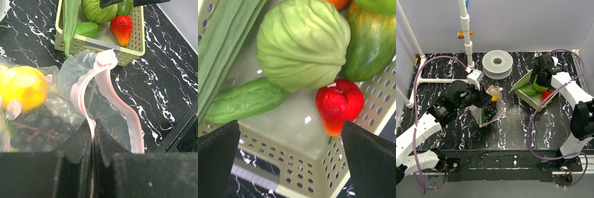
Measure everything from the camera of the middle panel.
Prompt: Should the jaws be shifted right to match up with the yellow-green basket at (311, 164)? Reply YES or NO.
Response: YES

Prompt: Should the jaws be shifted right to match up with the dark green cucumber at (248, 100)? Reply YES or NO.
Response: NO

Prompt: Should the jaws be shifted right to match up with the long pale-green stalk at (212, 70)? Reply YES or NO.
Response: NO

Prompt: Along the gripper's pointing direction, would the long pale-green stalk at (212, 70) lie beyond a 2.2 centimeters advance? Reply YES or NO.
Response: YES

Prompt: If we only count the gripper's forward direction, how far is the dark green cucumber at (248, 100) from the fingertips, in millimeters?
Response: I'd say 60 millimeters.

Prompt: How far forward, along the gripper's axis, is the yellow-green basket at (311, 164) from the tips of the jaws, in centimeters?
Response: Around 1.4 centimeters forward.

